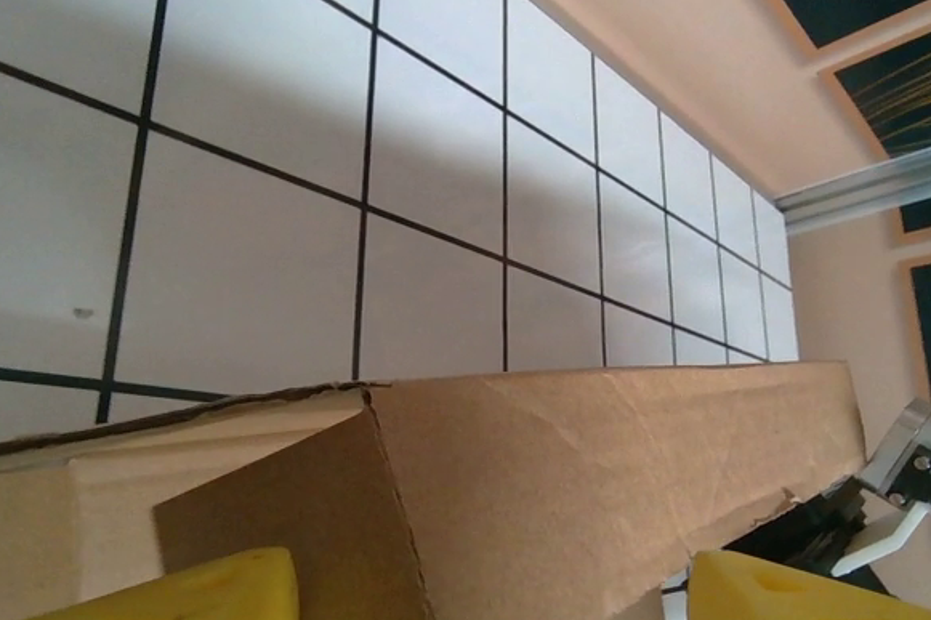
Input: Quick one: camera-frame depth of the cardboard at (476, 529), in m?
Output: 0.096 m
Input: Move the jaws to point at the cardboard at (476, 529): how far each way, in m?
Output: left: 0.002 m, up: 0.005 m
